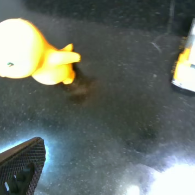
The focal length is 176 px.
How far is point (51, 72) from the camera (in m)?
0.25
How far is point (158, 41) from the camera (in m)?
0.31
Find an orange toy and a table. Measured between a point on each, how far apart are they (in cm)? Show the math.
Orange toy: at (25, 52), depth ≈ 19.9 cm
Table: at (128, 108), depth ≈ 29.0 cm
Gap in the image plane ≈ 14.0 cm
Depth gap = 29.0 − 19.9 = 9.1 cm
Straight-line distance = √(gap in the image plane² + depth gap²) = √(14.0² + 9.1²) = 16.7 cm
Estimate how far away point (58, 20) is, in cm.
35.1
